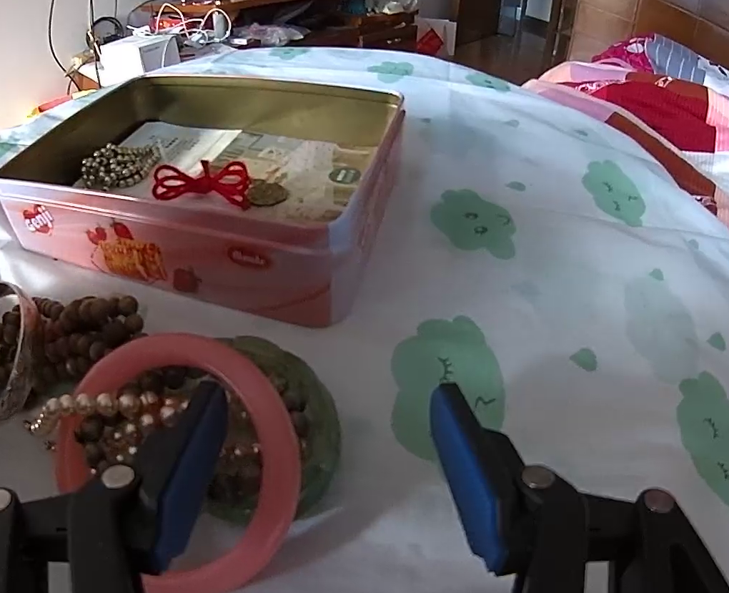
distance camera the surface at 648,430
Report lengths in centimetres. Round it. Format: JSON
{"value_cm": 14}

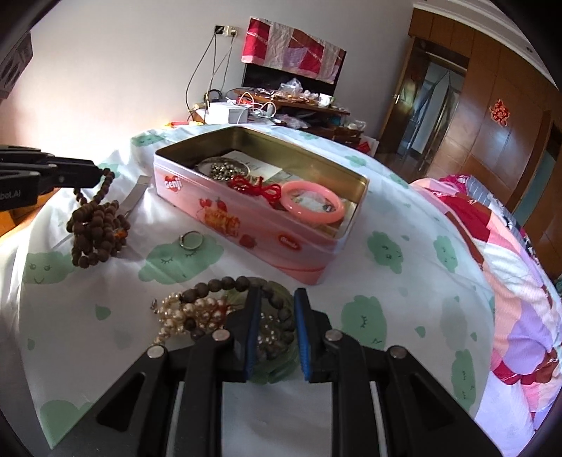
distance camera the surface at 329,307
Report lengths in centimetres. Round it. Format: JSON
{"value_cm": 15}

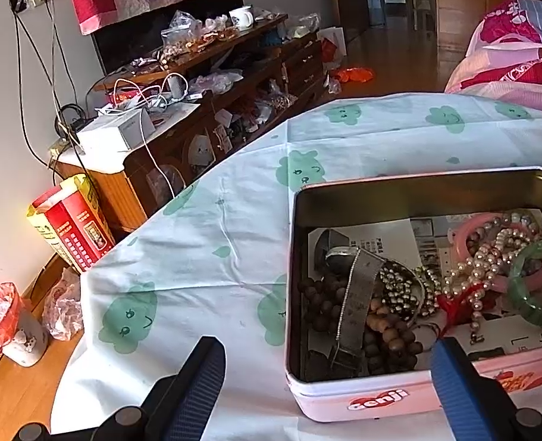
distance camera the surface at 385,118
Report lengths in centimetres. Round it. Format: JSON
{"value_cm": 40}

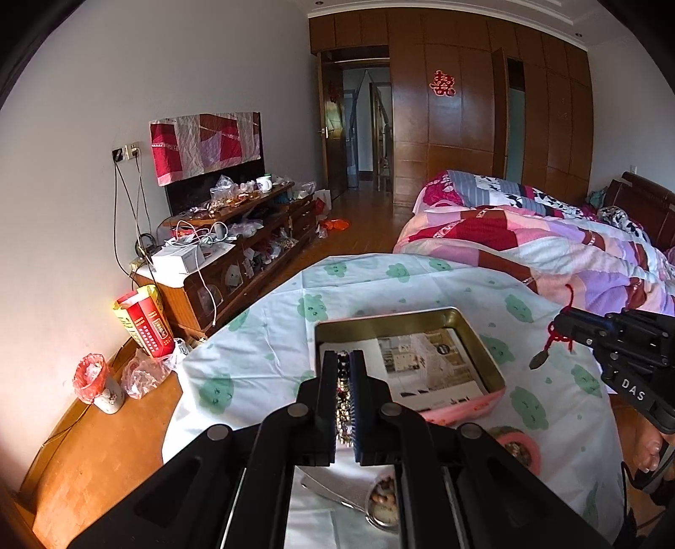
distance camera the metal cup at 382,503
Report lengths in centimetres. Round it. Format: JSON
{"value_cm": 16}

